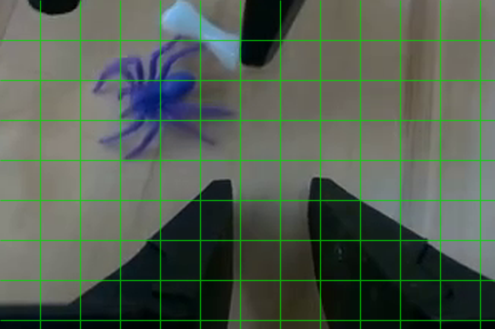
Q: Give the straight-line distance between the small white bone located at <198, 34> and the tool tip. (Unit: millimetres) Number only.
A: 47
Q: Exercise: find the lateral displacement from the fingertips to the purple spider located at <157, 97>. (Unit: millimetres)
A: left: 28
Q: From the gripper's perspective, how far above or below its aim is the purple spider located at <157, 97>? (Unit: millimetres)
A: up: 18
